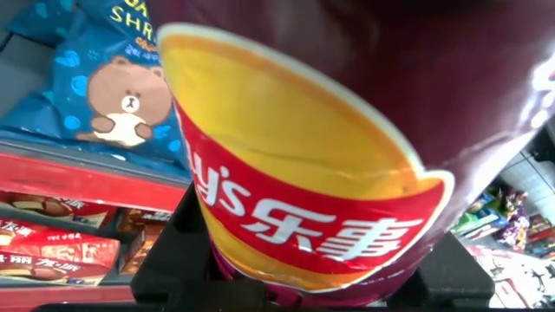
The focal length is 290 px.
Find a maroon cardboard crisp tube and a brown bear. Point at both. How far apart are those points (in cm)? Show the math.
Maroon cardboard crisp tube: pixel (362, 105), depth: about 3.9 cm
Brown bear: pixel (127, 90), depth: about 28.9 cm
Offset in the image plane: about 16.8 cm
Depth offset = 28.9 - 3.9 = 25.0 cm
Distance = sqrt(offset in the image plane^2 + depth offset^2) = sqrt(16.8^2 + 25.0^2) = 30.1 cm
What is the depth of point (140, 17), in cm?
29.4
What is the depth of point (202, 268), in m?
0.074
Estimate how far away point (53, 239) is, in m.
0.478
